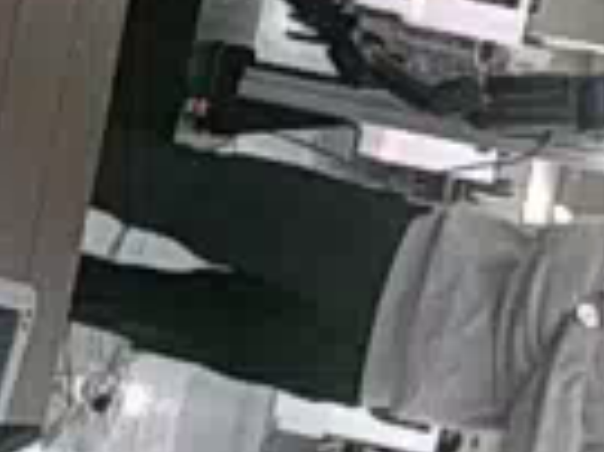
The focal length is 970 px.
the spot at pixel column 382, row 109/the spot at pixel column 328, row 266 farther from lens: The spot at pixel column 382, row 109
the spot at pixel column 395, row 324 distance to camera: 1.72 m
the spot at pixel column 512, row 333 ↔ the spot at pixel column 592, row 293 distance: 0.16 m
